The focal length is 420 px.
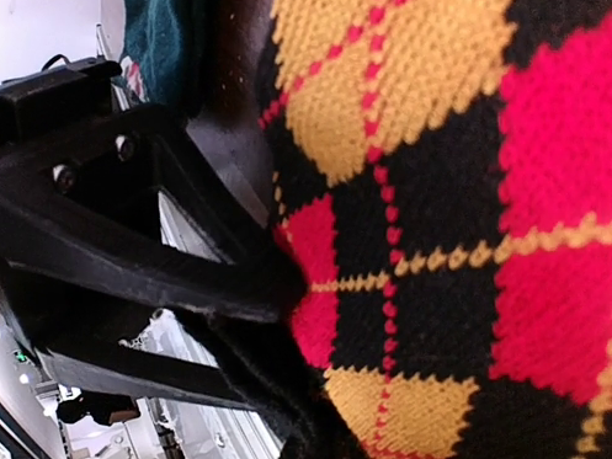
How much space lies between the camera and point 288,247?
9.1cm

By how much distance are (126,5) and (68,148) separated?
10.7cm

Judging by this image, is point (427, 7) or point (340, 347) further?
point (340, 347)

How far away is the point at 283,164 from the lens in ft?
0.262

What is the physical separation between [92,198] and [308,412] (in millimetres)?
79

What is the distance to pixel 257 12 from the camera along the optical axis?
0.098 metres

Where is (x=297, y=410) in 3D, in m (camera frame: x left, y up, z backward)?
(0.002, -0.040, -0.087)

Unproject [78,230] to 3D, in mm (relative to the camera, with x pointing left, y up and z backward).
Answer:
(50, 0, -82)

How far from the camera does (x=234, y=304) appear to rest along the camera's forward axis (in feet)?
0.277

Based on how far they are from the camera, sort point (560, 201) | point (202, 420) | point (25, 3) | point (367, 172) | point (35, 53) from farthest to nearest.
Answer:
point (35, 53), point (25, 3), point (202, 420), point (367, 172), point (560, 201)

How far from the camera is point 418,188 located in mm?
53

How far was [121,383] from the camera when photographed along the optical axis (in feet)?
0.361

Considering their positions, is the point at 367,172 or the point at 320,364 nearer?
the point at 367,172

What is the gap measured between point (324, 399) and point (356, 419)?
0.63 inches

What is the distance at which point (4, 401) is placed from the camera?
108.58 inches

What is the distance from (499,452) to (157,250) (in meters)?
0.075

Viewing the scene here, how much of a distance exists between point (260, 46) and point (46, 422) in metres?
4.344

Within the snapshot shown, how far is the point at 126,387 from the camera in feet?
0.365

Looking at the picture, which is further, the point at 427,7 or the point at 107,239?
the point at 107,239

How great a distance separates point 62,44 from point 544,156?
0.707 m

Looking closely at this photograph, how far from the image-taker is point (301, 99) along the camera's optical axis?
0.068 meters

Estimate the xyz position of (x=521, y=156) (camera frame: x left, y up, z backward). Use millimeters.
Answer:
(-23, 8, -41)

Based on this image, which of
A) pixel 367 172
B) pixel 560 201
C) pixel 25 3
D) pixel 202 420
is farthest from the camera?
pixel 25 3
